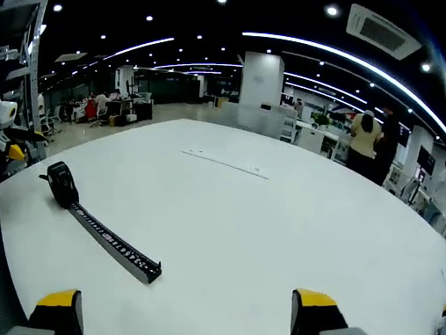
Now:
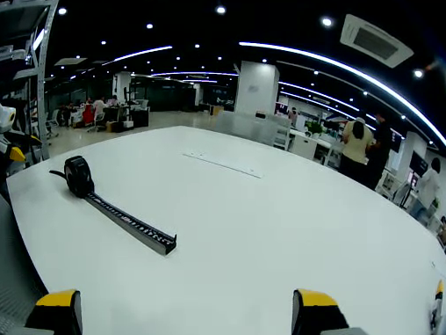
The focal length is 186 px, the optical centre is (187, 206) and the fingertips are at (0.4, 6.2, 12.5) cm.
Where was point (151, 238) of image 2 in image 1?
[133, 264]
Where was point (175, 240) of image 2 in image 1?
[159, 267]
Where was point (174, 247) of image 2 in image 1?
[159, 275]
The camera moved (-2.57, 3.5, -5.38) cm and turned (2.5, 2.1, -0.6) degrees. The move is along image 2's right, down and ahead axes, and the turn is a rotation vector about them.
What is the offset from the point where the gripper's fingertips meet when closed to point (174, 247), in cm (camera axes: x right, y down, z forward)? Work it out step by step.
In image 1: (159, 275)
Lens distortion: too large to triangulate
Depth by eye: about 27.8 cm
Right of the camera: about -2.0 cm
Down from the camera: about 6.3 cm
From the fingertips = (right, down, depth) - fingertips = (-2.0, 6.3, 27.8) - (0.4, 6.2, 12.5) = (-2.4, 0.1, 15.3) cm
Between the fingers? no
